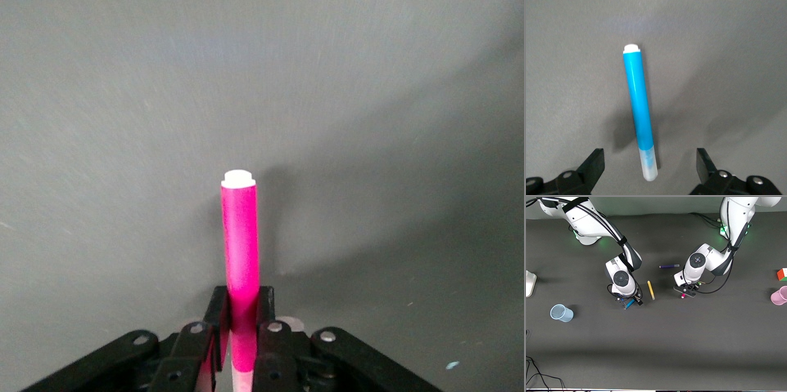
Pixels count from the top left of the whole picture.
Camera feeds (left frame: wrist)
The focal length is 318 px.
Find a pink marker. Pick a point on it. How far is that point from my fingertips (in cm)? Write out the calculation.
Where the fingertips would meet: pixel (244, 319), depth ~ 16.4 cm
Pink marker: pixel (239, 244), depth ~ 13.5 cm
Ahead = object depth - fingertip depth = 13.5 - 16.4 = -2.9 cm
Right of the fingertips ~ 0.0 cm
Down from the fingertips ~ -4.3 cm
Total distance = sqrt(ahead**2 + right**2 + down**2) = sqrt((-2.9)**2 + 0.0**2 + (-4.3)**2) = 5.2 cm
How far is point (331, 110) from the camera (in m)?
0.168
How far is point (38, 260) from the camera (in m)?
0.176
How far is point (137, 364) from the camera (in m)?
0.103
